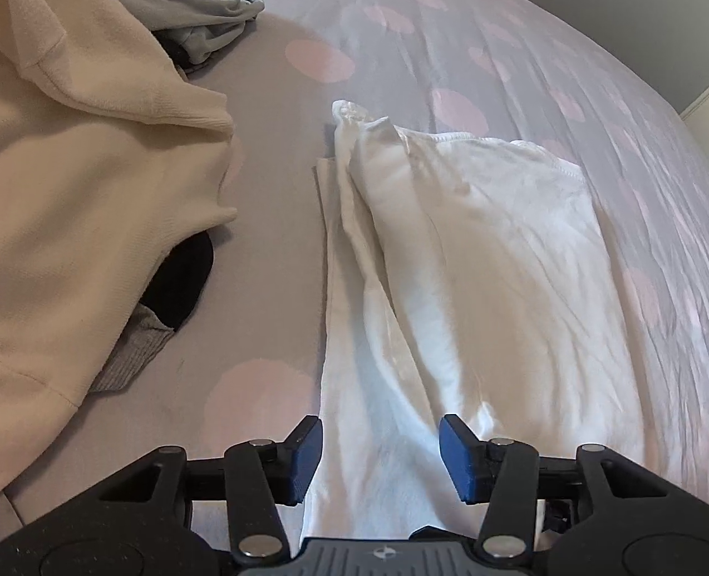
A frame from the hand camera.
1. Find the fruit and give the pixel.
I'd need a view that shows the fruit, and this one doesn't.
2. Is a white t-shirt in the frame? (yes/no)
Yes
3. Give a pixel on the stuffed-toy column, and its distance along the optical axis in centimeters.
I can't answer that: there isn't a stuffed-toy column in the photo.
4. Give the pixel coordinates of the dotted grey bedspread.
(437, 54)
